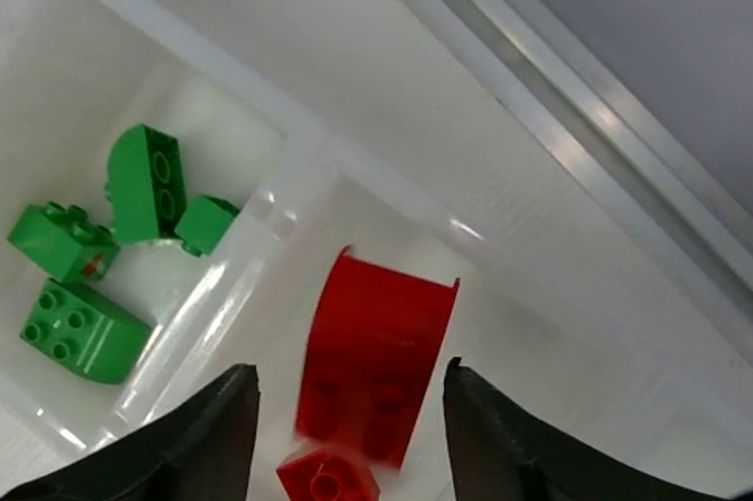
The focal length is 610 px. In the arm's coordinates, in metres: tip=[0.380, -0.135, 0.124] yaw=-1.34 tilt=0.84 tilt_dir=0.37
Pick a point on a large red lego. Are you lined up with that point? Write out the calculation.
Large red lego: pixel (379, 323)
Spot straight below the gripper: (350, 377)
Offset right in the image: about 0.008 m
Offset up in the image: about 0.013 m
Image right, in the arm's axes = (cos(yaw), sin(yaw)) = (cos(-1.34), sin(-1.34)) = (0.229, -0.973)
Image up, in the arm's axes = (-sin(yaw), cos(yaw)) = (0.973, 0.229)
Move = offset right * image right + offset up * image up = 0.008 * (0.229, -0.973) + 0.013 * (0.973, 0.229) = (0.014, -0.005) m
Goal = tip + move = (0.380, -0.135) + (0.014, -0.005) = (0.394, -0.140) m
Length of the move = sqrt(0.014^2 + (-0.005)^2) = 0.015 m
Lined up (within 0.02 m)? 0.015 < 0.02, so yes
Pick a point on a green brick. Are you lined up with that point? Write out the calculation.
Green brick: pixel (83, 331)
Spot straight below the gripper: (350, 377)
Offset right in the image: about -0.134 m
Offset up in the image: about 0.003 m
Image right, in the arm's axes = (cos(yaw), sin(yaw)) = (cos(-1.34), sin(-1.34)) = (0.229, -0.973)
Image up, in the arm's axes = (-sin(yaw), cos(yaw)) = (0.973, 0.229)
Move = offset right * image right + offset up * image up = -0.134 * (0.229, -0.973) + 0.003 * (0.973, 0.229) = (-0.028, 0.131) m
Goal = tip + move = (0.380, -0.135) + (-0.028, 0.131) = (0.352, -0.004) m
Length of the move = sqrt((-0.028)^2 + 0.131^2) = 0.134 m
Lined up (within 0.02 m)? 0.134 >= 0.02, so no
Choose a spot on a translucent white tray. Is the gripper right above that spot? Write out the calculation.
Translucent white tray: pixel (52, 56)
Spot straight below the gripper: (350, 377)
Offset right in the image: about -0.118 m
Offset up in the image: about 0.106 m
Image right, in the arm's axes = (cos(yaw), sin(yaw)) = (cos(-1.34), sin(-1.34)) = (0.229, -0.973)
Image up, in the arm's axes = (-sin(yaw), cos(yaw)) = (0.973, 0.229)
Move = offset right * image right + offset up * image up = -0.118 * (0.229, -0.973) + 0.106 * (0.973, 0.229) = (0.076, 0.139) m
Goal = tip + move = (0.380, -0.135) + (0.076, 0.139) = (0.456, 0.004) m
Length of the move = sqrt(0.076^2 + 0.139^2) = 0.158 m
Lined up (within 0.02 m)? 0.158 >= 0.02, so no
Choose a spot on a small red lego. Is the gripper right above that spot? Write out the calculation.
Small red lego: pixel (331, 486)
Spot straight below the gripper: (350, 377)
Offset right in the image: about -0.026 m
Offset up in the image: about -0.061 m
Image right, in the arm's axes = (cos(yaw), sin(yaw)) = (cos(-1.34), sin(-1.34)) = (0.229, -0.973)
Image up, in the arm's axes = (-sin(yaw), cos(yaw)) = (0.973, 0.229)
Move = offset right * image right + offset up * image up = -0.026 * (0.229, -0.973) + (-0.061) * (0.973, 0.229) = (-0.065, 0.011) m
Goal = tip + move = (0.380, -0.135) + (-0.065, 0.011) = (0.315, -0.124) m
Length of the move = sqrt((-0.065)^2 + 0.011^2) = 0.066 m
Lined up (within 0.02 m)? 0.066 >= 0.02, so no
